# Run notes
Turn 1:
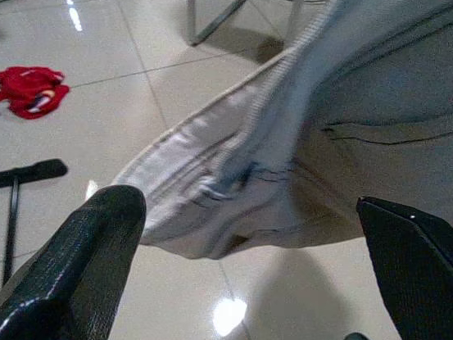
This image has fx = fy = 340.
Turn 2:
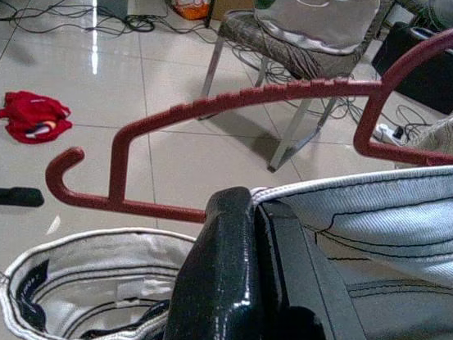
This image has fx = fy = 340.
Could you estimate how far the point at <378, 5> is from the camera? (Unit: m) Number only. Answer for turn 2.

1.058

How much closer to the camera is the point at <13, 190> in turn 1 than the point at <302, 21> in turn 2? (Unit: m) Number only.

0.132

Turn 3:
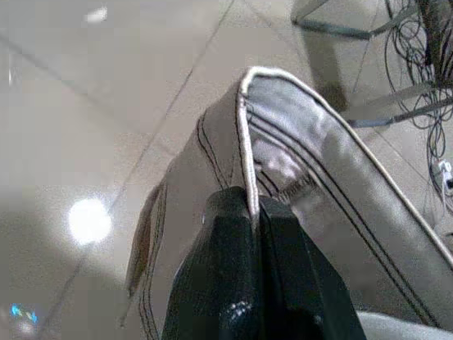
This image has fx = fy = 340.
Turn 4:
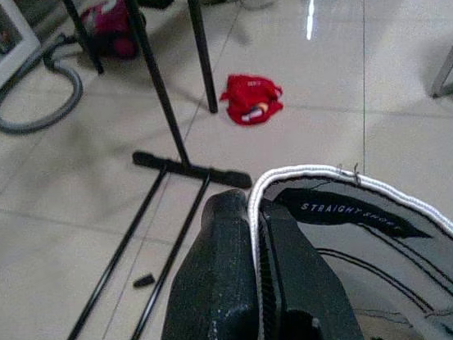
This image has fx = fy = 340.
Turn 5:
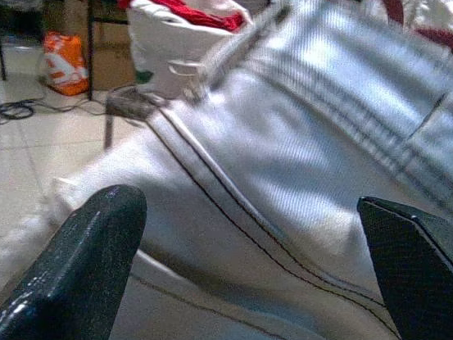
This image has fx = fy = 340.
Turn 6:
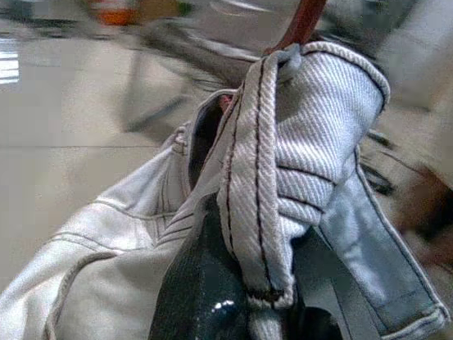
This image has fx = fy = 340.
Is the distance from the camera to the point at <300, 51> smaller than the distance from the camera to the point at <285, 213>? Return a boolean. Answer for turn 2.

False

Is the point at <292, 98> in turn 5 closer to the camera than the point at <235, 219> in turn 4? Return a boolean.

False

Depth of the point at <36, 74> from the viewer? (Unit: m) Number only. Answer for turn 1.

1.055

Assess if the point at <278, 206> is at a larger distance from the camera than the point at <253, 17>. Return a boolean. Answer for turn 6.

False

